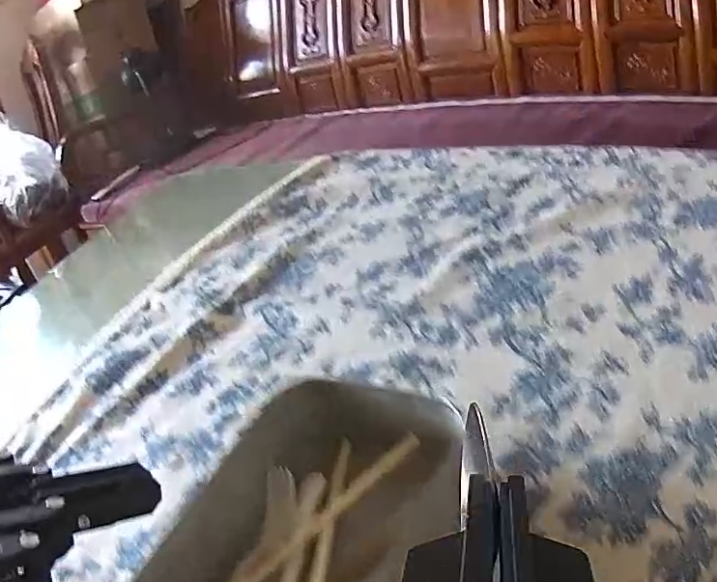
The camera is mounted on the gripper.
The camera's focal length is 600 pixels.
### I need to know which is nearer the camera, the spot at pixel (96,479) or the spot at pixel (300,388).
The spot at pixel (96,479)

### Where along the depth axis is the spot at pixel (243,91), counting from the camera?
188.4 cm

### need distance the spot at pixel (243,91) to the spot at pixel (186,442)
167.6 cm

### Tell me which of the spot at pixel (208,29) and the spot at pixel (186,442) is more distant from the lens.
The spot at pixel (208,29)

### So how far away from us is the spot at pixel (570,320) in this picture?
39.1 cm

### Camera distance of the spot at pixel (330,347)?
45.5 cm

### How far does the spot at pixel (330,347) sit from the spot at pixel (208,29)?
180.0 cm

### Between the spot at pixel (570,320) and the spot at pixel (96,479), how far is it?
31.3 cm

